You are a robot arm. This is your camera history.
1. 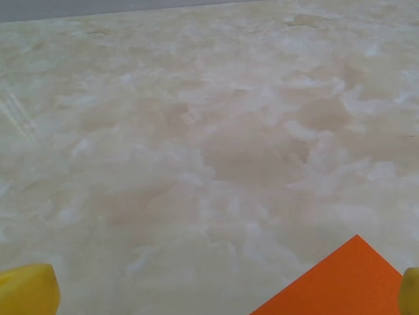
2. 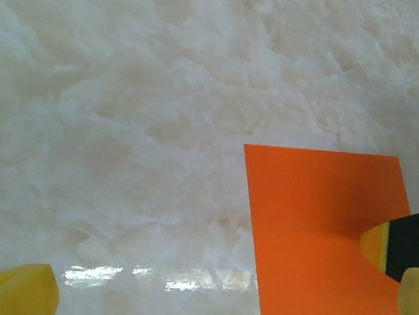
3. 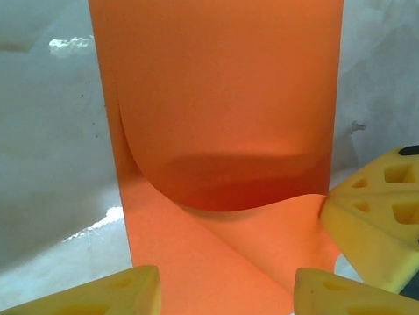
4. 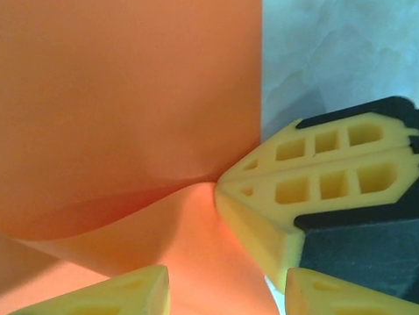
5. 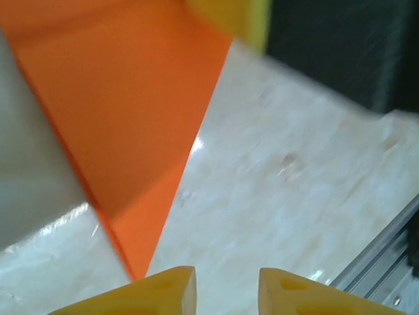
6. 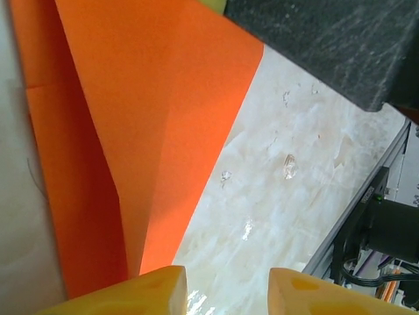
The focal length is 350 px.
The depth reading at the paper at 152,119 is 3.9 inches.
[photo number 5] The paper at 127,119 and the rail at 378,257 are 9.4 inches apart.
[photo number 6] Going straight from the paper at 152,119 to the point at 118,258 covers 1.6 inches.
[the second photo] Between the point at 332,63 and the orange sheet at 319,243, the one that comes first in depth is the orange sheet at 319,243.
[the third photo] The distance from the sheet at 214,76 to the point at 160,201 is 1.8 inches.
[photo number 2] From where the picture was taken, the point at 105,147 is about 8.8 inches away.
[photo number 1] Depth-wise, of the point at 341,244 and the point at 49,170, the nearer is the point at 341,244.
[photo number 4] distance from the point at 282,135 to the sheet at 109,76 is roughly 2.4 inches
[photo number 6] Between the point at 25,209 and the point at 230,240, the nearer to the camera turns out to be the point at 25,209.
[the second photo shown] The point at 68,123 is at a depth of 8.5 inches.
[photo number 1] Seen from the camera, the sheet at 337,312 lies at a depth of 6.2 inches.
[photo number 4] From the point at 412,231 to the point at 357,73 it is 3.7 inches.
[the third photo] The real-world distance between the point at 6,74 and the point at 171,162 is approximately 2.1 inches.
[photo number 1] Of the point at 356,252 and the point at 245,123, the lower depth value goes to the point at 356,252.
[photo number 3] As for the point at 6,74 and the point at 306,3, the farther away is the point at 306,3.
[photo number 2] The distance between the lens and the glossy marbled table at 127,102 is 9.3 inches.
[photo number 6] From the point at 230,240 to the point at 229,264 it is 0.5 inches.
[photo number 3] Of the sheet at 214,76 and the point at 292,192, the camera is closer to the sheet at 214,76.
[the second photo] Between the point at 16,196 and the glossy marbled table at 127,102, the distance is 3.5 inches.
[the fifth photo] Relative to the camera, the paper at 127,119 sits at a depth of 4.6 inches.
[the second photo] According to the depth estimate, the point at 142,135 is 9.3 inches from the camera.
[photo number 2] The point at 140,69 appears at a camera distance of 9.8 inches.
